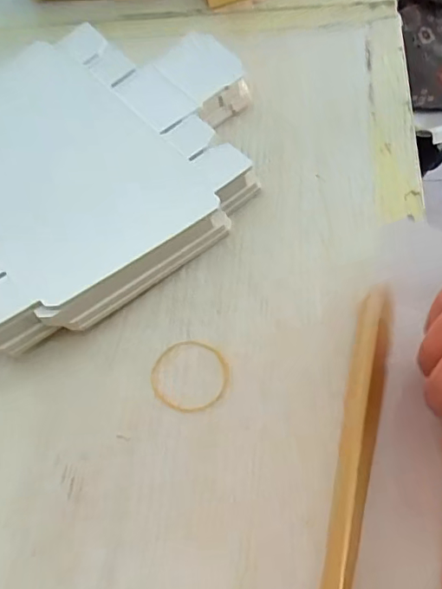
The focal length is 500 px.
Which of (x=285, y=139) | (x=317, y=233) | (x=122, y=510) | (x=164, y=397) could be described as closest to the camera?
(x=122, y=510)

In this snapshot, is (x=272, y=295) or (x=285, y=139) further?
(x=285, y=139)

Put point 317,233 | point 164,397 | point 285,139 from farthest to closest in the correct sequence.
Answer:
point 285,139 > point 317,233 > point 164,397

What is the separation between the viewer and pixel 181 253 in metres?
0.266

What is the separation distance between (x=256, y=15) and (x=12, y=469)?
34.4 cm

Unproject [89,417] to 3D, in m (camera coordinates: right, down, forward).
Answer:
(-0.059, 0.057, 0.235)

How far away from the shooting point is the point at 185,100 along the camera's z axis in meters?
0.317

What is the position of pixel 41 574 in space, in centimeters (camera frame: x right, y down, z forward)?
(-7.1, 11.2, 20.1)

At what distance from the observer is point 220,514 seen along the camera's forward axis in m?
0.200

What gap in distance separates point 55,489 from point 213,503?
0.229 ft

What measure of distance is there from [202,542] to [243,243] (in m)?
0.150

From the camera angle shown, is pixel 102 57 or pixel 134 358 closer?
pixel 134 358

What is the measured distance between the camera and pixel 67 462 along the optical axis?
0.226 metres

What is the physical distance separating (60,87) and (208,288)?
16.8 centimetres

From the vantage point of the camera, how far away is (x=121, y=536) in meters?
0.203

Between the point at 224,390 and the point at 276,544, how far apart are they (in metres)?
0.070

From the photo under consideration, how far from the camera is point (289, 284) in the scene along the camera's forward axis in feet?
0.844

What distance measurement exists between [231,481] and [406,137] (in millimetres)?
220

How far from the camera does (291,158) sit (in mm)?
304

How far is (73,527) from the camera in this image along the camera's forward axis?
209mm

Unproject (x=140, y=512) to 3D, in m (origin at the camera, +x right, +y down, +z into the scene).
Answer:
(-0.033, 0.091, 0.207)

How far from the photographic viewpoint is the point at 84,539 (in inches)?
8.09

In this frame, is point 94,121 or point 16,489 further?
point 94,121
